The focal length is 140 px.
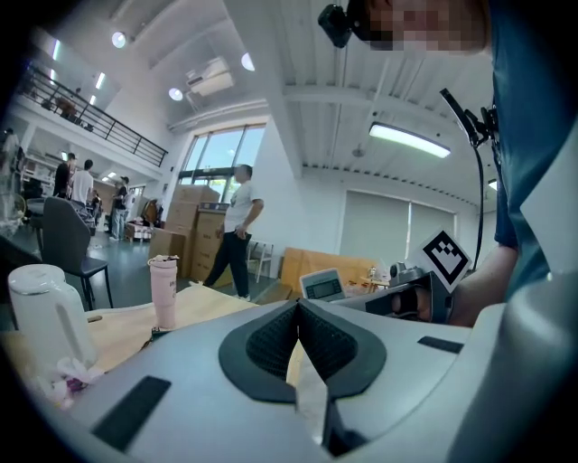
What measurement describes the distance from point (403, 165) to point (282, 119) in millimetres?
2542

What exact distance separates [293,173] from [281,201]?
708mm

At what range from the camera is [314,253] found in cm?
289.5

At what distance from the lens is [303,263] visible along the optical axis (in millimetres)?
2897

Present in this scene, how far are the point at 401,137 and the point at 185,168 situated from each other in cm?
599.2

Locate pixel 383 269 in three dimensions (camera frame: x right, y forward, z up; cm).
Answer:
(150.4, 196.9, -63.7)

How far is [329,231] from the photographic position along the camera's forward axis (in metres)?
2.997

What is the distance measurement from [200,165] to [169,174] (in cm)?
138.2

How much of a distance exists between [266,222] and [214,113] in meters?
4.382

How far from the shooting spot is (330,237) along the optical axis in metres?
2.982

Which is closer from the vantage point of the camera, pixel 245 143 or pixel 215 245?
pixel 215 245

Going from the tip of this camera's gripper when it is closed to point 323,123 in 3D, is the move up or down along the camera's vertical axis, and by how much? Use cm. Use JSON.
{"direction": "up", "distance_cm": 170.4}

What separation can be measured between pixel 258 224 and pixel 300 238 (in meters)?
1.010

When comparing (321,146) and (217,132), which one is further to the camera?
(217,132)

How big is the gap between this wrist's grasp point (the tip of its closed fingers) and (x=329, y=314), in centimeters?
3.3

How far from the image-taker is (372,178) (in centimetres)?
294.8

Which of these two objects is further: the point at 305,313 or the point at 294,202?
the point at 294,202

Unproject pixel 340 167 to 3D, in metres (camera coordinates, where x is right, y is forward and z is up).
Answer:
(1.148, 2.952, 1.503)

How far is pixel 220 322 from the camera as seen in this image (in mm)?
68

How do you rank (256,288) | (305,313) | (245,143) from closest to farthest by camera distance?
(305,313)
(256,288)
(245,143)

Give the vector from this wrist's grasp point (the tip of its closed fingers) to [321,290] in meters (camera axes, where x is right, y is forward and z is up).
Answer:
(0.028, 0.049, -0.020)

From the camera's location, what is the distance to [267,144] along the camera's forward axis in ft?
10.866

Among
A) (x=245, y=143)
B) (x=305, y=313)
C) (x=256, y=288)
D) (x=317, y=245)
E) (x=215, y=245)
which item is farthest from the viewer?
(x=245, y=143)

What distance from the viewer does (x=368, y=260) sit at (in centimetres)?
273.1

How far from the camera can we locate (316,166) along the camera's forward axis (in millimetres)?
3115

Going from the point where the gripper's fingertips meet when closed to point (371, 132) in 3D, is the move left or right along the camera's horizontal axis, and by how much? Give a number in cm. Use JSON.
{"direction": "right", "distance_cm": 96.6}

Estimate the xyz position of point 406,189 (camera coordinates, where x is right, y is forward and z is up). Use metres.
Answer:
(2.937, 2.817, 1.077)
